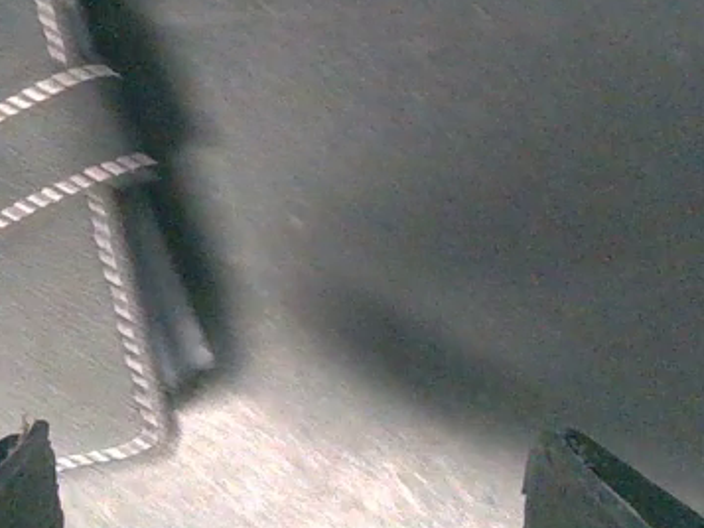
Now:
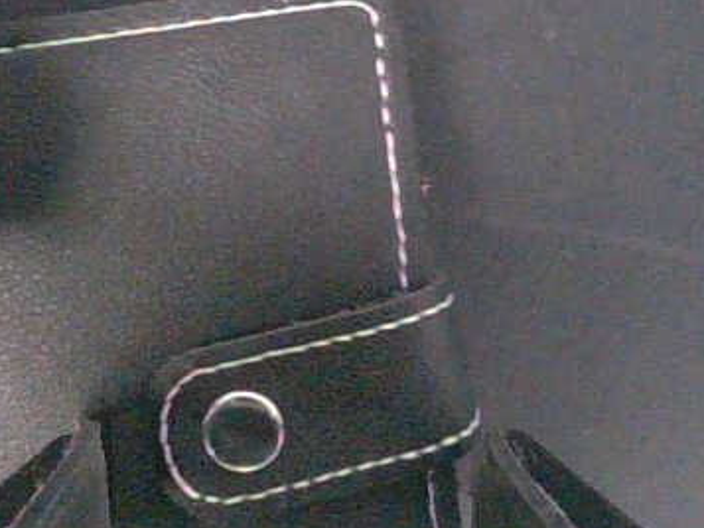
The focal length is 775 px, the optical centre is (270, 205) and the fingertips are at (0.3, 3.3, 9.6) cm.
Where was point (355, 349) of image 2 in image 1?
[22, 119]
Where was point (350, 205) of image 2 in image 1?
[11, 19]
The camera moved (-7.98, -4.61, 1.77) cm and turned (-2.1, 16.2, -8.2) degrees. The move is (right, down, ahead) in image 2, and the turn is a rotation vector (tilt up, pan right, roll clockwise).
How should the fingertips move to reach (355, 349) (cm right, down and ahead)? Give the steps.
Same point in image 1: (22, 119)
Lens distortion: small
With the camera's turn undone = (22, 119) rotated by (2.1, -16.2, 8.2) degrees = (-233, 18)
Shift in x = -233 − 355 = -588 px
Pixels from centre = -233 − 270 = -503 px
Depth = (focal length × move right − pixels from centre × move ahead) / shift = (775 × (-7.98) − (-503) × 1.77) / (-588) = (-6184.5 − (-890.31)) / (-588) = -5294.19 / (-588) = 9.0 cm
Right of the camera = (x − centre x) × depth / focal length = (355 − 270) × 9.0 / 775 = 1.0 cm
Down from the camera = (y − centre y) × depth / focal length = (349 − 205) × 9.0 / 775 = 1.7 cm
Offset = (right, down, depth) − fingertips = (1.0, 1.7, 9.0) − (0.3, 3.3, 9.6) = (0.7, -1.6, -0.6) cm
Would closing now pinch that exact spot? maybe
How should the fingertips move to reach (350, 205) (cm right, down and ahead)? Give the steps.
Same point in image 1: (11, 19)
Lens distortion: small
With the camera's turn undone = (11, 19) rotated by (2.1, -16.2, 8.2) degrees = (-232, -100)
Shift in x = -232 − 350 = -582 px
Pixels from centre = -232 − 270 = -502 px
Depth = (focal length × move right − pixels from centre × move ahead) / shift = (775 × (-7.98) − (-502) × 1.77) / (-582) = (-6184.5 − (-888.54)) / (-582) = -5295.96 / (-582) = 9.1 cm
Right of the camera = (x − centre x) × depth / focal length = (350 − 270) × 9.1 / 775 = 0.9 cm
Down from the camera = (y − centre y) × depth / focal length = (205 − 205) × 9.1 / 775 = 0.0 cm
Offset = (right, down, depth) − fingertips = (0.9, 0.0, 9.1) − (0.3, 3.3, 9.6) = (0.6, -3.3, -0.5) cm
Would closing now pinch that exact spot? no
